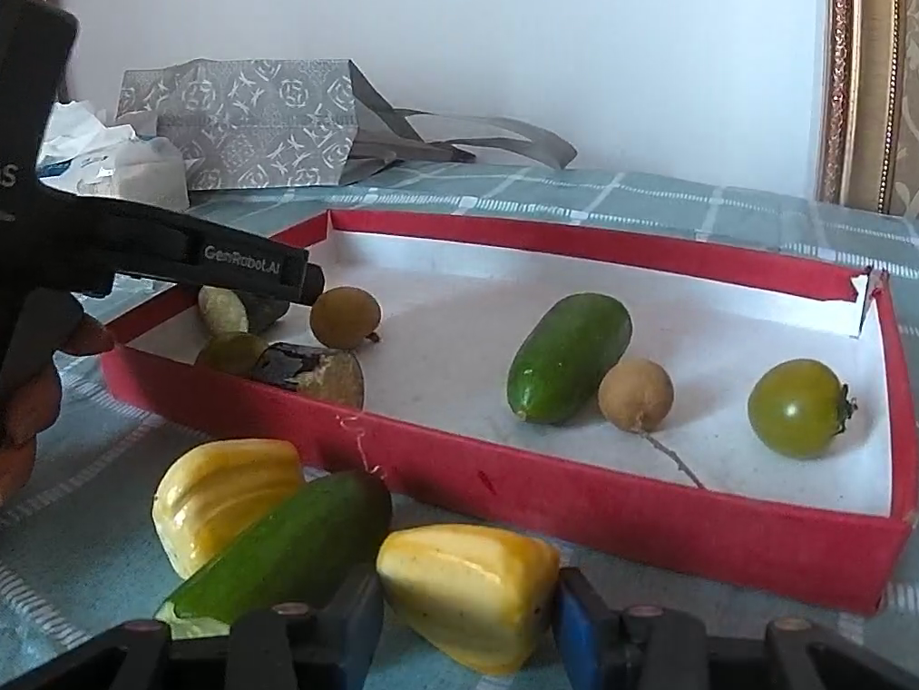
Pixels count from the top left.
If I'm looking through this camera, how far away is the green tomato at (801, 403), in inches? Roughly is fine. 8
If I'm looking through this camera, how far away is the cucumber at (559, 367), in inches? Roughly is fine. 9
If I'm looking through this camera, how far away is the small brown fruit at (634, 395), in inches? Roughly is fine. 9
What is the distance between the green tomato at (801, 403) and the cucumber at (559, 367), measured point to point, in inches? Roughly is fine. 3
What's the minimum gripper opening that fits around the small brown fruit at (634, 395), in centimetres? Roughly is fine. 3
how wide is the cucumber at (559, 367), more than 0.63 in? Yep.
